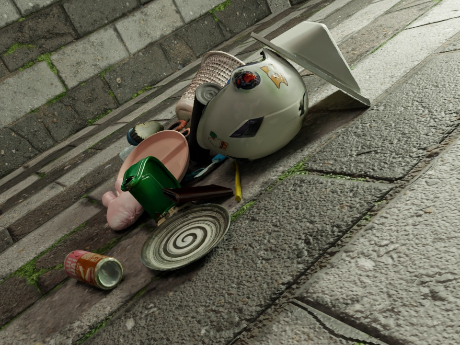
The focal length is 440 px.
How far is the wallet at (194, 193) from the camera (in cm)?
90.7
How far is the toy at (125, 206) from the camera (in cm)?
104.4
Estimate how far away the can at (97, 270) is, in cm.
83.5
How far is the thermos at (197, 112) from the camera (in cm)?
106.8
